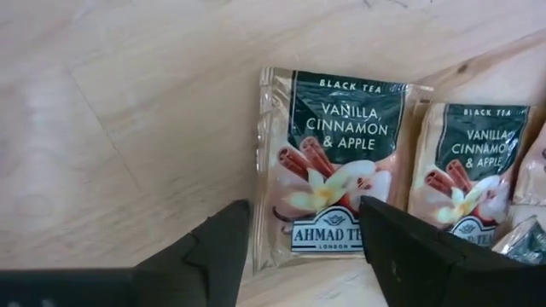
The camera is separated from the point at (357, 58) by 89 millimetres.
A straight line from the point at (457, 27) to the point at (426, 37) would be 11 millimetres long.
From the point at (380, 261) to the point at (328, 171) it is 33 millimetres.
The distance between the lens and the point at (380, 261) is 87 millimetres.
